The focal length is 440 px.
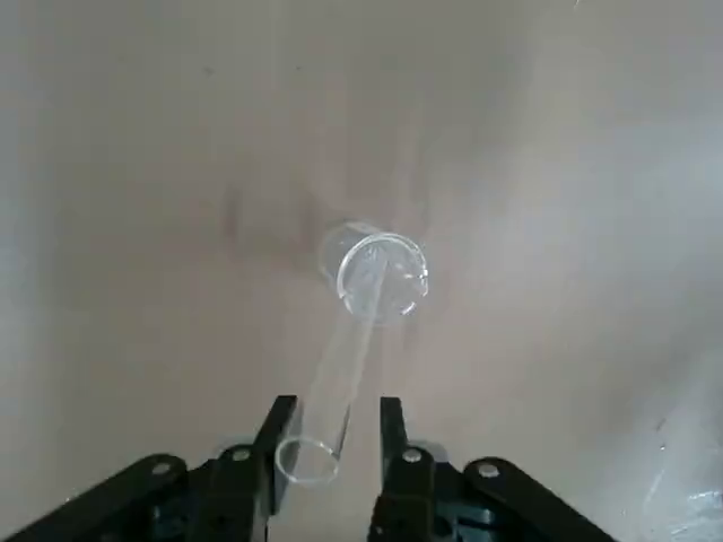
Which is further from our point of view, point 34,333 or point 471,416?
point 471,416

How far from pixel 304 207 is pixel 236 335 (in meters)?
0.089

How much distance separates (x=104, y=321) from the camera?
24.3 centimetres

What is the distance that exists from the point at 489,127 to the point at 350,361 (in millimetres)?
181

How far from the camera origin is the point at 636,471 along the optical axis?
43.5cm

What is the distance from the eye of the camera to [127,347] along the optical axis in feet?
0.823

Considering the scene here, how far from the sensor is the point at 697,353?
1.358ft

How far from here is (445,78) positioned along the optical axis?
26.6 centimetres

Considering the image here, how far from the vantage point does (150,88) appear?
220 mm

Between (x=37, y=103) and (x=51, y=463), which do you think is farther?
(x=51, y=463)

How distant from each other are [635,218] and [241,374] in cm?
31.9

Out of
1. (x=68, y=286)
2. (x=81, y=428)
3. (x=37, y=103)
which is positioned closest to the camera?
(x=37, y=103)

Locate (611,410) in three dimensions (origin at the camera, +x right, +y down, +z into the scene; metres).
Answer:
(0.227, 0.122, 0.398)

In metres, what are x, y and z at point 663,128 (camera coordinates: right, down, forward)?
(0.227, -0.113, 0.328)

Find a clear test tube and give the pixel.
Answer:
(340, 374)

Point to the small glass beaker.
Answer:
(373, 272)

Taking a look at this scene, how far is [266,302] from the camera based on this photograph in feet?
0.884

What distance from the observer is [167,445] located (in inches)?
10.83

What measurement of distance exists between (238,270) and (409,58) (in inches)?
6.31
